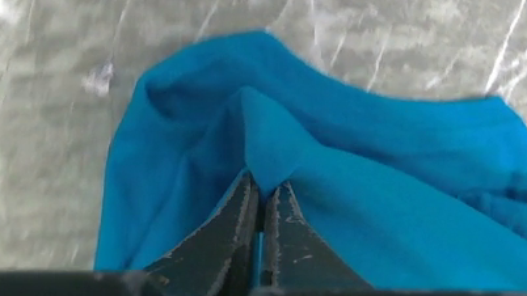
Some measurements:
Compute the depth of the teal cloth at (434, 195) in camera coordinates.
22.7 cm

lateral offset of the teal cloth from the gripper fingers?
right: 7.0 cm

